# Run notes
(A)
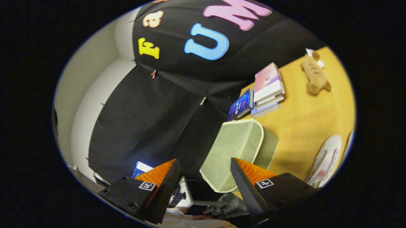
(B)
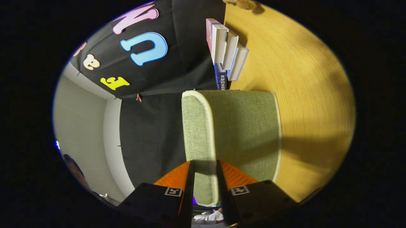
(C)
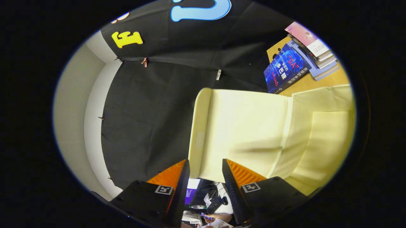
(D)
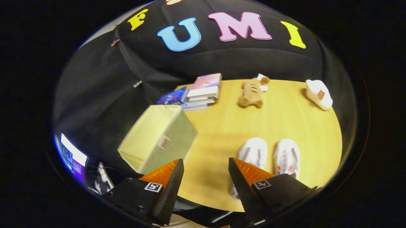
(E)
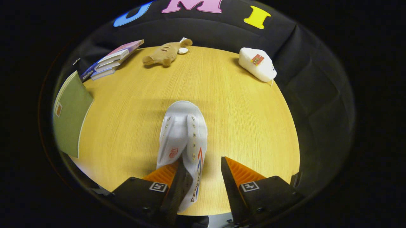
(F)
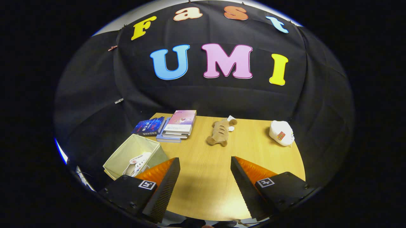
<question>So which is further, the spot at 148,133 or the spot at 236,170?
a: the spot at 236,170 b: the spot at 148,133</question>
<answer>b</answer>
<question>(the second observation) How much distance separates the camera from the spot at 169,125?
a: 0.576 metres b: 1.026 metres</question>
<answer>b</answer>
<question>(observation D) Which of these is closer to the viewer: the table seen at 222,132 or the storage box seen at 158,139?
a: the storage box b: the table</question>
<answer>a</answer>
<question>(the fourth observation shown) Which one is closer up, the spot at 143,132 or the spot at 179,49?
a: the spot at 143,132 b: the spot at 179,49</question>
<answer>a</answer>
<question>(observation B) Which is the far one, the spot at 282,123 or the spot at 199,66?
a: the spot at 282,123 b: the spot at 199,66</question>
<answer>b</answer>
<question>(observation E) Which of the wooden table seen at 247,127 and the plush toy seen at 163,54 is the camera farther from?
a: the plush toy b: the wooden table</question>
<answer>a</answer>
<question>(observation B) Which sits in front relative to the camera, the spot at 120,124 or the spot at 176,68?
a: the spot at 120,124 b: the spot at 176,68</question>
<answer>b</answer>
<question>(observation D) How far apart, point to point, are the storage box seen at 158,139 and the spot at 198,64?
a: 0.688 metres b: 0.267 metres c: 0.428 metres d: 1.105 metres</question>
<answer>a</answer>
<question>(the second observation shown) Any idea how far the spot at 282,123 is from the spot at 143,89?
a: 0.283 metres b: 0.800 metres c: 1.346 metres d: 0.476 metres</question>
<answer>c</answer>
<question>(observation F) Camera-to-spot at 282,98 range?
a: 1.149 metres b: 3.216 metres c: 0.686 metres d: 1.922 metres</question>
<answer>c</answer>
